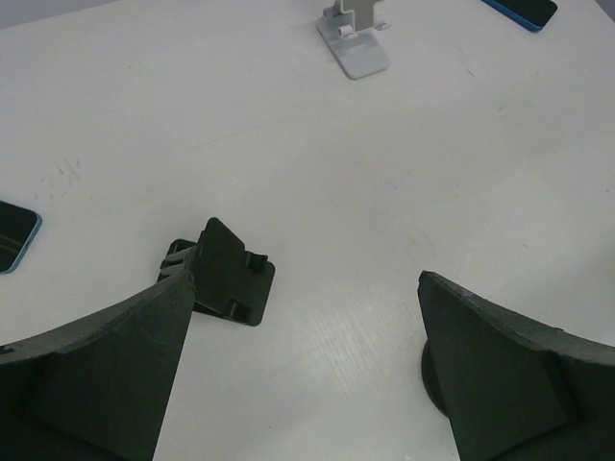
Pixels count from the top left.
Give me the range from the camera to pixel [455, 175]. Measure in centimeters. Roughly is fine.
About 47 cm.
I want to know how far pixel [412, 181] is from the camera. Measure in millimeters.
465 mm or so.
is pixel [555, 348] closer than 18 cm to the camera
Yes
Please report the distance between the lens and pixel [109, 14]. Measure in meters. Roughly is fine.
Pixel [109, 14] sits about 0.50 m away.
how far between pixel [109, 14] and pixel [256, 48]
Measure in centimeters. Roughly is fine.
It comes to 20 cm.
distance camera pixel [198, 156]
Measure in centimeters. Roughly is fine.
About 45 cm.
